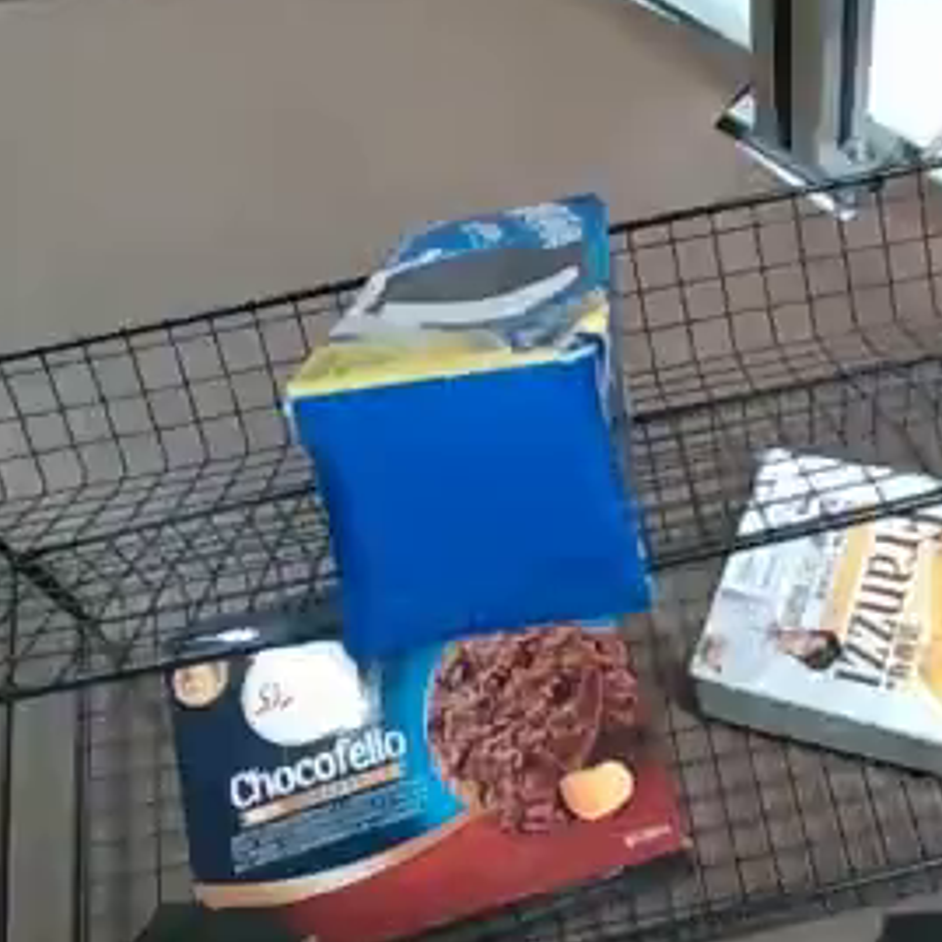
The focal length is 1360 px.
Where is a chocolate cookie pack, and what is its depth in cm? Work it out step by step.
Position in the image: (397, 796)
Edge pixels: (187, 804), (649, 745)
Apparent span = √((649 - 187)² + (804 - 745)²) = 466 px
Actual span ≈ 15.3 cm
Depth = focal length × actual span / apparent span = 1360 × 15.3 / 466 = 44.7 cm
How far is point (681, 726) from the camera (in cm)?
50.3
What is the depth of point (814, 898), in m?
0.471
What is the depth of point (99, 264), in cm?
63.7
